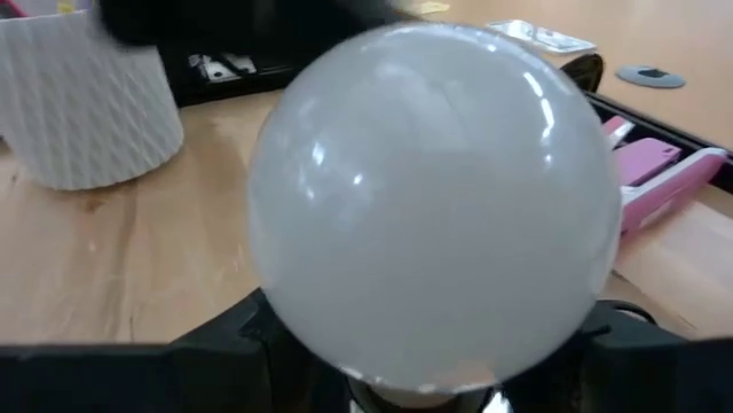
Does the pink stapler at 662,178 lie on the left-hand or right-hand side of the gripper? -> right
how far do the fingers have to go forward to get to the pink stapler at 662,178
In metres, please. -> About 0.12 metres, forward only.
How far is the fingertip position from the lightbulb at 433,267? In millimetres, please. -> It's 57 millimetres.
